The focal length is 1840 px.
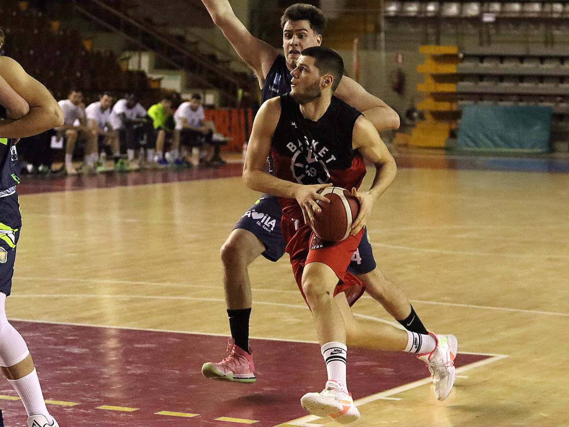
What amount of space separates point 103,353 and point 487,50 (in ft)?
143

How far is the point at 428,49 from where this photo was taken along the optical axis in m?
53.2

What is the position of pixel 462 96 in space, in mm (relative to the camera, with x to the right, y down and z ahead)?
(5242, -3452, 54112)

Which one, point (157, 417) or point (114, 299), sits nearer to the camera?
point (157, 417)

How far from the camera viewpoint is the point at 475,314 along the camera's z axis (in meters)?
12.0

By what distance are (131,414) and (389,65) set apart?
47.0 m

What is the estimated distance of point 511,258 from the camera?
16495 mm

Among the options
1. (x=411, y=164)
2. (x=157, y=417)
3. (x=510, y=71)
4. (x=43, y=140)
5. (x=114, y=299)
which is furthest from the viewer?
(x=510, y=71)

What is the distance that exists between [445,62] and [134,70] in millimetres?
9832

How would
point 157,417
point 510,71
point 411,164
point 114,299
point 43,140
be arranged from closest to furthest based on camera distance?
point 157,417
point 114,299
point 43,140
point 411,164
point 510,71

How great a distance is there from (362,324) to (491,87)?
45.0 metres

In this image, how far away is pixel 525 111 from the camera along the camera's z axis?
4935cm

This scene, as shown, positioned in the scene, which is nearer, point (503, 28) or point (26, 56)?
point (26, 56)

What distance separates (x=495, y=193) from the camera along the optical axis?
2780 centimetres

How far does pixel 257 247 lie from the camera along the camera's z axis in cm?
924

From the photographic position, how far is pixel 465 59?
2119 inches

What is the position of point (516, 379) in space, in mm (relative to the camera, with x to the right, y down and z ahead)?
(1141, 816, 9052)

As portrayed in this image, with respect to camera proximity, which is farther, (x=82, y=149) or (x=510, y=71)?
(x=510, y=71)

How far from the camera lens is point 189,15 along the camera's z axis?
2103 inches

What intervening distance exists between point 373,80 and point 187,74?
5801mm

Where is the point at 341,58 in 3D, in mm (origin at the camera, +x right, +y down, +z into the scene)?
(236, -635, 7555)

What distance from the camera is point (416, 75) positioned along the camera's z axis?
5476cm

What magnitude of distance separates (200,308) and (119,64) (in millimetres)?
35885
